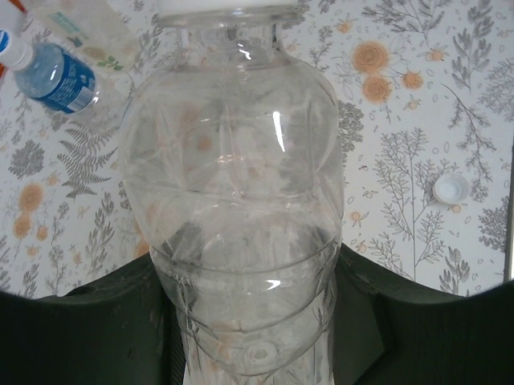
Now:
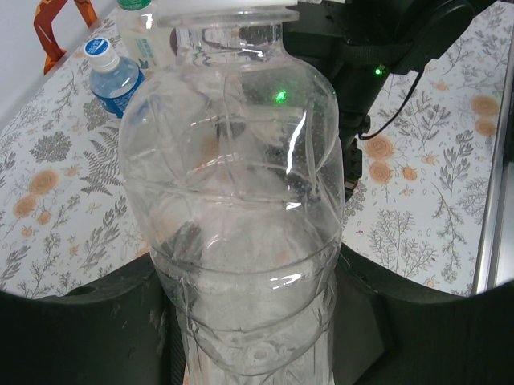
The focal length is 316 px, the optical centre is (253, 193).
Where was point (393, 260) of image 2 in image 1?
[408, 190]
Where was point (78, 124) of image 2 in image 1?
[43, 128]
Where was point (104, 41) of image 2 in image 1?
[4, 34]
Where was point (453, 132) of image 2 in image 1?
[463, 9]
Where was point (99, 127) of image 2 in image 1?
[64, 124]
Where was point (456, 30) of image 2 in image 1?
moved
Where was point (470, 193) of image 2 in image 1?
[494, 84]
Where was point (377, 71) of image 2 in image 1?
moved
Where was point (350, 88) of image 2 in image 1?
moved
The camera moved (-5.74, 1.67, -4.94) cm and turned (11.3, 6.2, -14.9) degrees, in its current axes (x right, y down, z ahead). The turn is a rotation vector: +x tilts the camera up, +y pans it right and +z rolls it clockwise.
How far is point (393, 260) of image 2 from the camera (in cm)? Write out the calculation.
Same point in image 1: (408, 190)
Lens distortion: small
With the camera's turn undone = (408, 190) rotated by (-11.3, -6.2, 14.9) degrees = (359, 286)
Disparity in x = 359 - 393 = -34 px
Pixels from centre = 359 - 253 = 106 px
Depth = (focal length * move right - pixels from centre * move ahead) / disparity = (316 * (-5.74) - 106 * (-4.94)) / (-34) = (-1813.84 - (-523.64)) / (-34) = -1290.2 / (-34) = 37.9 cm
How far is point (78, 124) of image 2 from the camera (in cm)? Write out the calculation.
Same point in image 1: (43, 128)
Lens distortion: small
With the camera's turn undone = (43, 128) rotated by (-11.3, -6.2, 14.9) degrees = (17, 130)
Disparity in x = 17 - 78 = -61 px
Pixels from centre = 17 - 253 = -236 px
Depth = (focal length * move right - pixels from centre * move ahead) / disparity = (316 * (-5.74) - (-236) * (-4.94)) / (-61) = (-1813.84 - 1165.84) / (-61) = -2979.68 / (-61) = 48.8 cm
